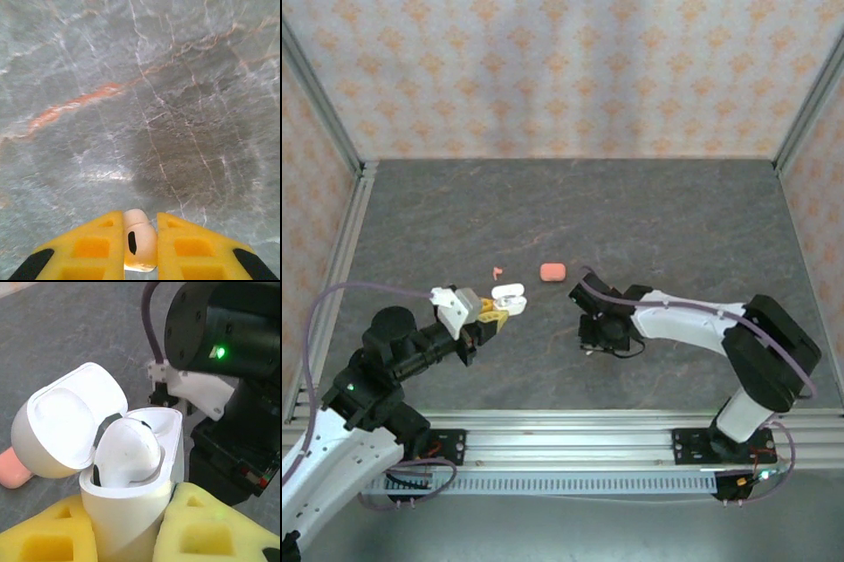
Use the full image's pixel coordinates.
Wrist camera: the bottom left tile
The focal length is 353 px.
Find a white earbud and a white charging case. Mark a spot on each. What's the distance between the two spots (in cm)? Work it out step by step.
White earbud: pixel (129, 448), depth: about 7.8 cm
White charging case: pixel (124, 538), depth: about 7.5 cm
Difference in the image plane: about 1.9 cm
Depth difference = 7.8 - 7.5 = 0.3 cm
Distance = sqrt(difference in the image plane^2 + depth difference^2) = sqrt(1.9^2 + 0.3^2) = 1.9 cm
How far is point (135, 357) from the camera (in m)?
0.561
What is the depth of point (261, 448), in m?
0.268
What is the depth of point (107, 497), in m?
0.073
